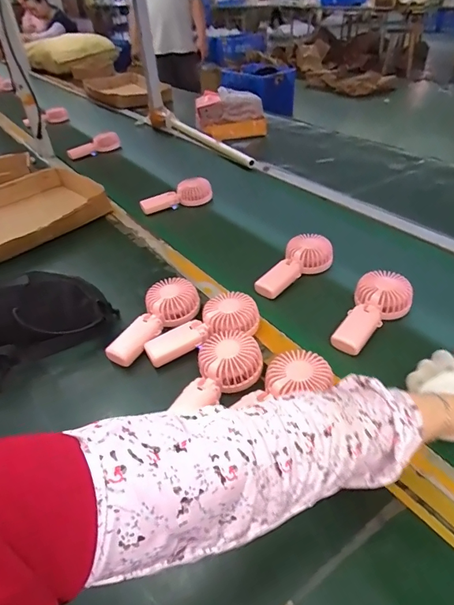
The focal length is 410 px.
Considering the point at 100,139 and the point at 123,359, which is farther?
the point at 100,139

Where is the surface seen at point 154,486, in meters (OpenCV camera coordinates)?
(-0.041, 0.103, 0.231)

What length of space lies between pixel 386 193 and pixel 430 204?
0.366 ft

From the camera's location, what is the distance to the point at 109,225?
3.130 feet

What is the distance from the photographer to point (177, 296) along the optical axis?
66.8cm

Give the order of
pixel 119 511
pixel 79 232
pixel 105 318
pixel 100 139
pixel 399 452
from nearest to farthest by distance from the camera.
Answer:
pixel 119 511, pixel 399 452, pixel 105 318, pixel 79 232, pixel 100 139

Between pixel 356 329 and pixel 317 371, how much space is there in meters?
0.133

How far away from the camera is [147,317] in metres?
0.647

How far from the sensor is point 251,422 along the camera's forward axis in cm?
30.4

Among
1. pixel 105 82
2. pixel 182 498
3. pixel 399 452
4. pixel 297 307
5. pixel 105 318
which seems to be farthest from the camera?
pixel 105 82

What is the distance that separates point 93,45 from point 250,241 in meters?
1.411

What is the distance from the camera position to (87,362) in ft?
2.039

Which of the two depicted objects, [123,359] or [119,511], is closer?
[119,511]

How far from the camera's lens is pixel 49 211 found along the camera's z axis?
3.433 ft

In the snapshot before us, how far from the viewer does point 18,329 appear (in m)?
0.605

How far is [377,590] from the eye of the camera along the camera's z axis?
0.374 metres

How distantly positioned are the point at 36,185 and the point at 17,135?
514 millimetres

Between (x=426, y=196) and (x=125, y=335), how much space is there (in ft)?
2.726

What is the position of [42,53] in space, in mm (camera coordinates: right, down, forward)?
(-839, -1137, 1871)

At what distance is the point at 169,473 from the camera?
241 mm

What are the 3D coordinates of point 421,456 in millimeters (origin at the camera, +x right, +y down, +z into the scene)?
(219, 174, 464)

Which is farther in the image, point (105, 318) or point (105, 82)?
point (105, 82)
